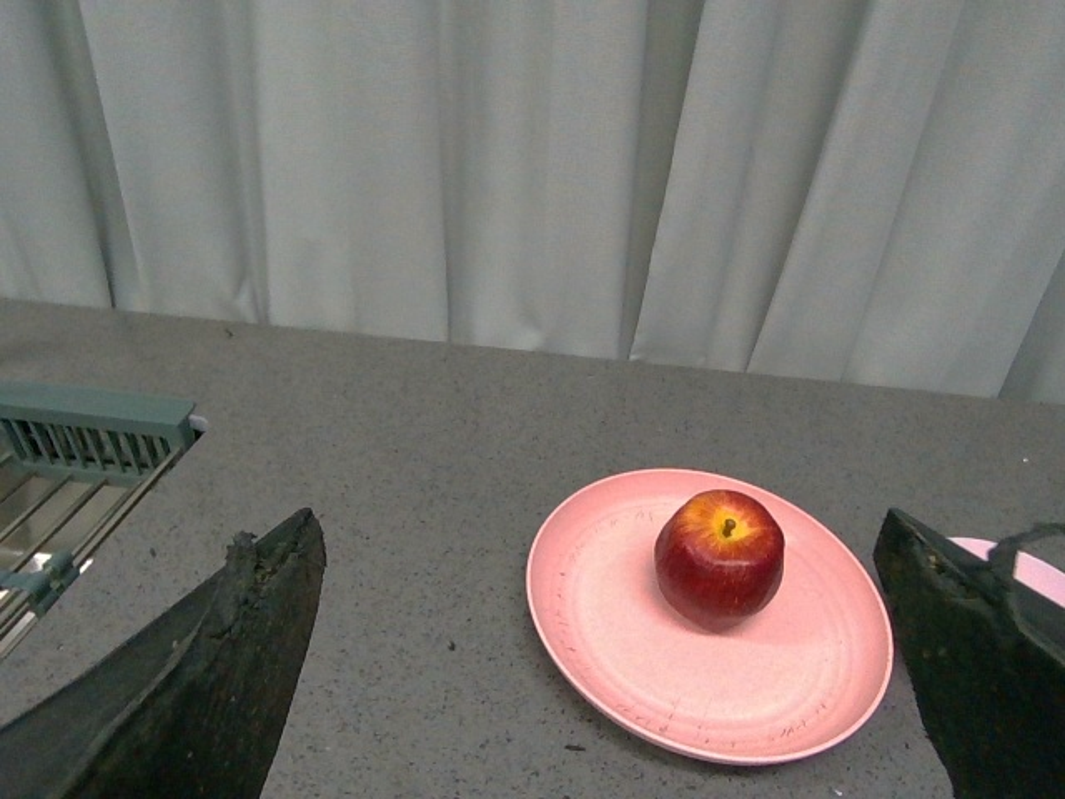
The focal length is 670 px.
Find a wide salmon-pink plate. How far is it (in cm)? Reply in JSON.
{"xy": [774, 689], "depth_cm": 39.1}
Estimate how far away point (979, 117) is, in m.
0.568
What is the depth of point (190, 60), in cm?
61.3
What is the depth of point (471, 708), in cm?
37.6
